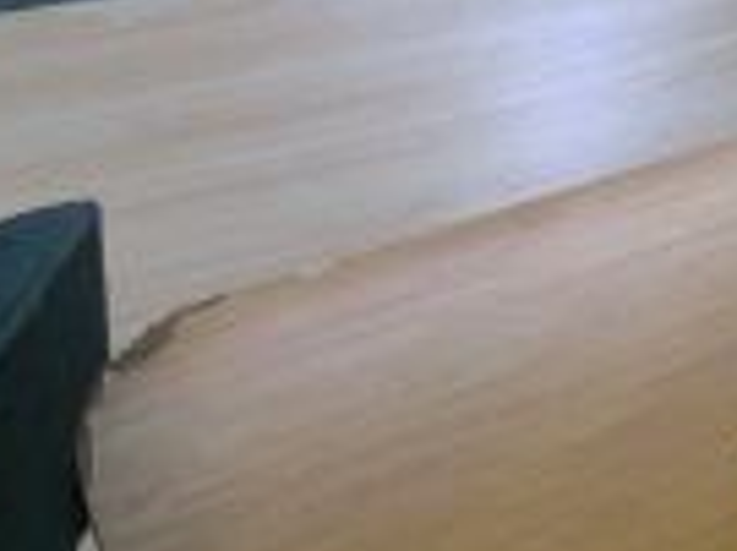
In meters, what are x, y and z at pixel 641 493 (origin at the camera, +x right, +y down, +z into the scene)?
(0.019, 0.015, 0.084)

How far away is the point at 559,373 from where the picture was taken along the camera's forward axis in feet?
0.290

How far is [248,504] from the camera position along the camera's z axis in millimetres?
82

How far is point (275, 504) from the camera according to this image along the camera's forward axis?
0.082 meters

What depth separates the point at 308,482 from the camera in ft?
0.272

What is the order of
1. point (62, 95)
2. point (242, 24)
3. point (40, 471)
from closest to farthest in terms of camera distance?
point (40, 471)
point (62, 95)
point (242, 24)

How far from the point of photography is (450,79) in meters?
0.489

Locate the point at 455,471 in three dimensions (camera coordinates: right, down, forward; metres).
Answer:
(0.006, 0.014, 0.084)

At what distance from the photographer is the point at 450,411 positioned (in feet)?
0.283

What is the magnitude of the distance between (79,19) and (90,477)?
454 mm

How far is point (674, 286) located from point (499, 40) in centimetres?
43.0

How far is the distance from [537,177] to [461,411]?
1.217 feet

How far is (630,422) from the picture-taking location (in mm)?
87

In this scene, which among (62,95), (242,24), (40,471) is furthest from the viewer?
(242,24)

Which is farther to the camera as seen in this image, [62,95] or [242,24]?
[242,24]

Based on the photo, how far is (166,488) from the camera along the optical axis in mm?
82

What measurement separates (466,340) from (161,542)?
0.086 feet

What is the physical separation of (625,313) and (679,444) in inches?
0.43

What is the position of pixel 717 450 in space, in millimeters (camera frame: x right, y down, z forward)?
(25, 13, 87)

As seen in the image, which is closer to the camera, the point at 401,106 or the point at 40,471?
the point at 40,471

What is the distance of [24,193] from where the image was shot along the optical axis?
16.92 inches

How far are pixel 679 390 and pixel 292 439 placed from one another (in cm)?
2.9

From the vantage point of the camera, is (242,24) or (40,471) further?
(242,24)
